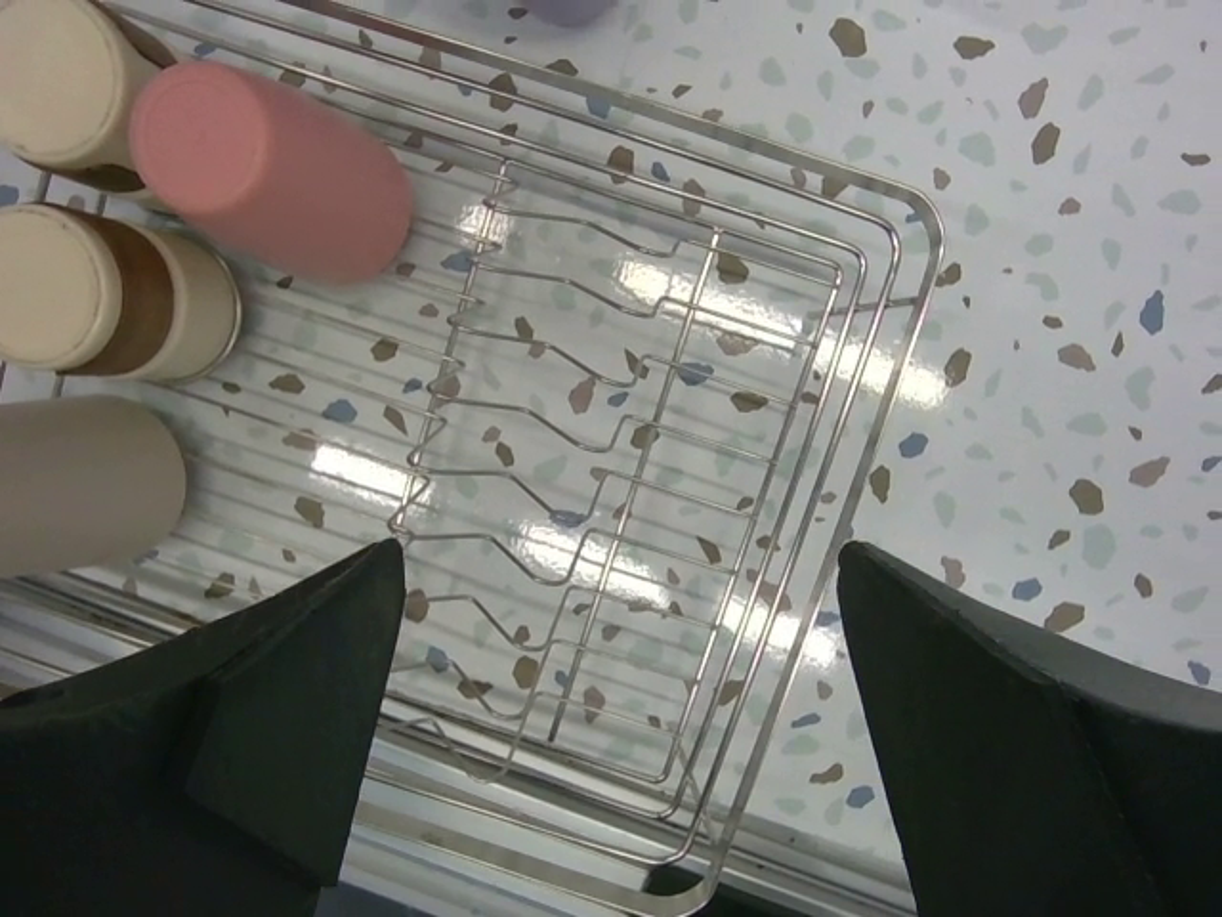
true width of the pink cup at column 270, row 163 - 2.6 inches
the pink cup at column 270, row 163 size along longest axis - 4.7 inches
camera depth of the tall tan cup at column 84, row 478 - 12.6 inches
